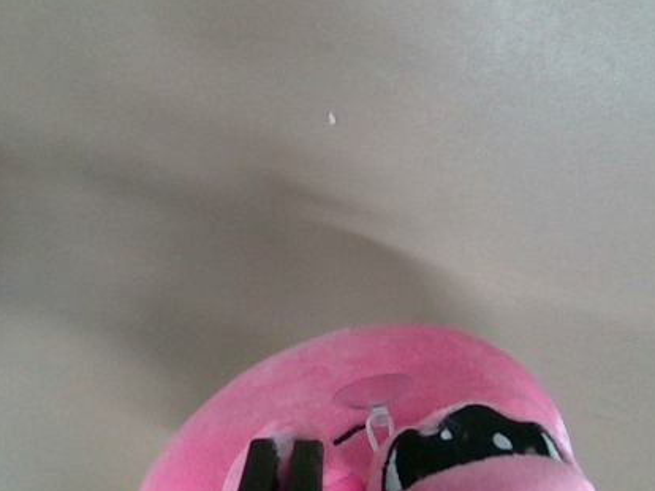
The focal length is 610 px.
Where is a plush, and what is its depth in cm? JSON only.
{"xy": [437, 430], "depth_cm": 15.0}
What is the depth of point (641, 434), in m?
0.391
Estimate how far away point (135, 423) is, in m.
0.428
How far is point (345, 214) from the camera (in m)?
0.356
